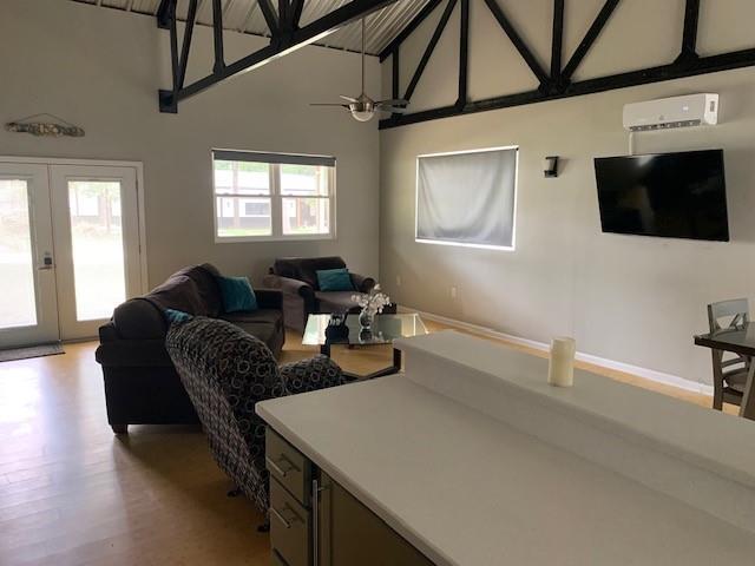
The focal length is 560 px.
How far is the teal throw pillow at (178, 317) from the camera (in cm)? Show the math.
Opposite edges: (165, 317), (191, 315)
Actual span ≈ 17.0 cm
Span in the image = sqrt((191 - 165)^2 + (317 - 315)^2) = 26 px
Distance = focal length * actual span / span in the image = 560 * 17.0 / 26 = 366.2 cm
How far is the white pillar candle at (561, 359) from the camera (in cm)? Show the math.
Opposite edges: (563, 337), (560, 387)
Actual span ≈ 14.3 cm
Span in the image = sqrt((563 - 560)^2 + (387 - 337)^2) = 50 px
Distance = focal length * actual span / span in the image = 560 * 14.3 / 50 = 160.2 cm
